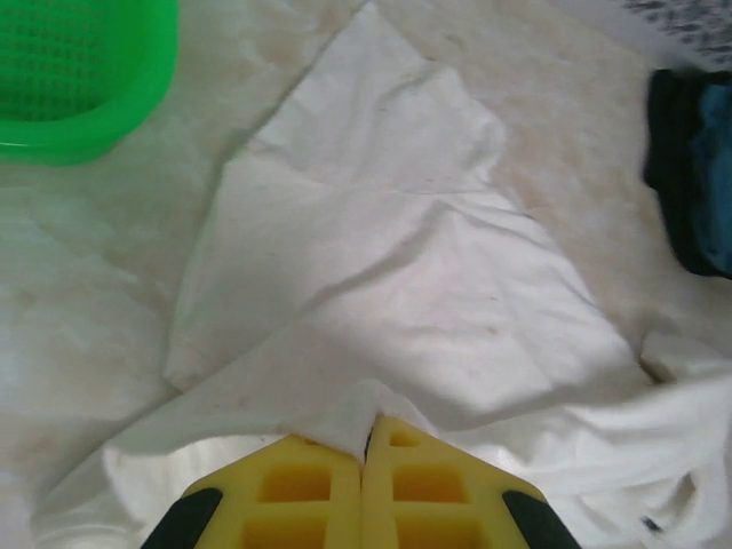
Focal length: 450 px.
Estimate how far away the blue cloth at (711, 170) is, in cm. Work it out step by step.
Physical span ≈ 19.6 cm
Opposite edges: (711, 85), (711, 262)
Span in pixels = 262 − 85 = 177 px
Depth = focal length × physical span / span in pixels = 450 × 19.6 / 177 = 49.8 cm
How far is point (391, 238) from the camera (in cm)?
35.6
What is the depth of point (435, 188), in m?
0.383
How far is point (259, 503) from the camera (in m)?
0.062
